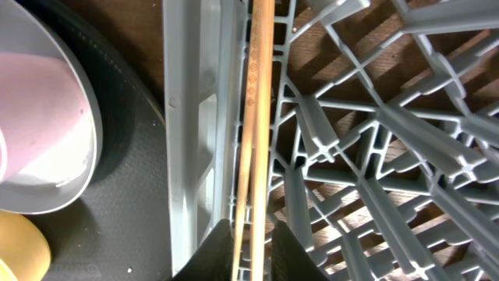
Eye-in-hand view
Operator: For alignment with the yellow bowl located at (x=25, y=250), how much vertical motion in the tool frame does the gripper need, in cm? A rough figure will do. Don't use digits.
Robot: Down by twelve centimetres.
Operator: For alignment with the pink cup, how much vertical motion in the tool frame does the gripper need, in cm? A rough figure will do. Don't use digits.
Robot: Up by three centimetres.
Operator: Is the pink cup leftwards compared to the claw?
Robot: Yes.
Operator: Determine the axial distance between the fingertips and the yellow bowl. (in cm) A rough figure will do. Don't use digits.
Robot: Ten centimetres.
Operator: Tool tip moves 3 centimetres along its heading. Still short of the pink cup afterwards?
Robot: Yes.
